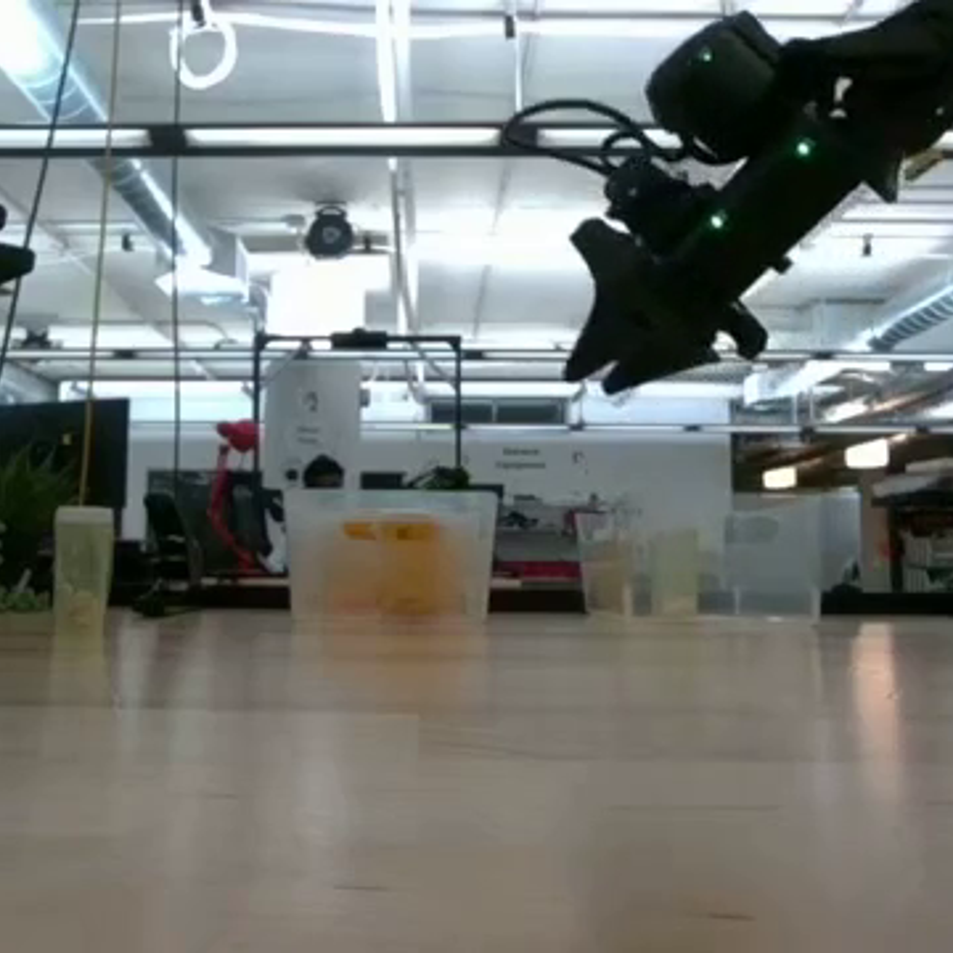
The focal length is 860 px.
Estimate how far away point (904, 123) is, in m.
0.475
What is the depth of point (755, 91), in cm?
49.6
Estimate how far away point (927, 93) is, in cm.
45.6
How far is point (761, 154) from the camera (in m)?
0.499
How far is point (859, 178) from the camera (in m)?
0.486
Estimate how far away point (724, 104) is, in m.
0.505
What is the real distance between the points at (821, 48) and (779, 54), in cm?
4.1
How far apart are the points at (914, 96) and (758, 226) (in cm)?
9.7
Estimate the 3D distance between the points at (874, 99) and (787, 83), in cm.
5.1
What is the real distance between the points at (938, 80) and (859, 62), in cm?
4.1
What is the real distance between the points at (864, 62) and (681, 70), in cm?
10.0
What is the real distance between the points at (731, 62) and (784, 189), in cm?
8.5
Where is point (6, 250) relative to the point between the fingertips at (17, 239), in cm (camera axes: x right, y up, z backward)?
-1.3, -0.1, -1.7
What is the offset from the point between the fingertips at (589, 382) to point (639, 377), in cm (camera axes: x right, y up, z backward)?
3.5, 0.3, 0.2
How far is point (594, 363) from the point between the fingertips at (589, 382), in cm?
4.3
